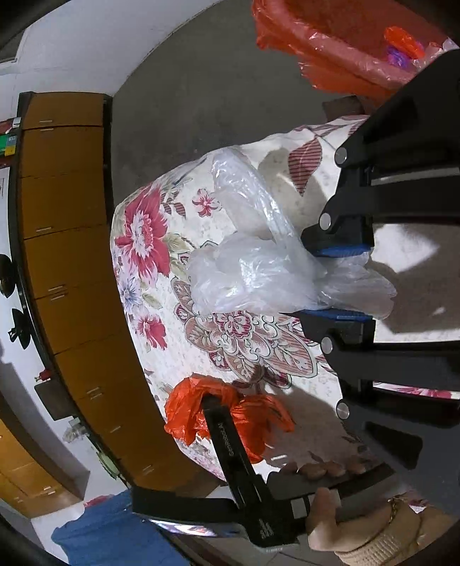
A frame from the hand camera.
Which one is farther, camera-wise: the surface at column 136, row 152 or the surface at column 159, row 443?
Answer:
The surface at column 159, row 443.
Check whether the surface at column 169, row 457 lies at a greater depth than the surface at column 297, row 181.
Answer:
Yes.
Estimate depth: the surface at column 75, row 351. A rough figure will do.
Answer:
Around 113 centimeters.
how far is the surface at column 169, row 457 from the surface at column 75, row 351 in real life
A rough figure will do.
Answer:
Around 117 centimeters.
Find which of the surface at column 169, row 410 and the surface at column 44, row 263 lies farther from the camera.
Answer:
The surface at column 44, row 263.
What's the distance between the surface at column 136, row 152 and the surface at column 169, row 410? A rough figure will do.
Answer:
Around 133 centimeters.
